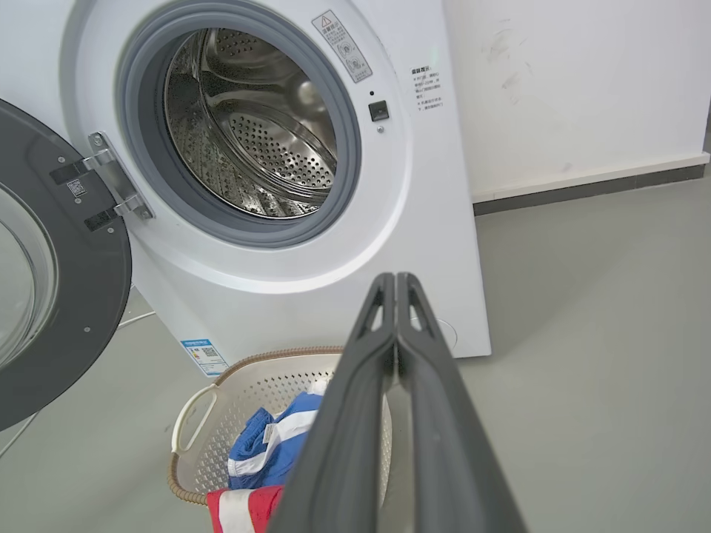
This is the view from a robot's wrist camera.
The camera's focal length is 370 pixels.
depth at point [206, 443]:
58.3 cm.
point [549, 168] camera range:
99.9 cm.
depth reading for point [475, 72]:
90.9 cm.
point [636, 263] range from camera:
75.4 cm.
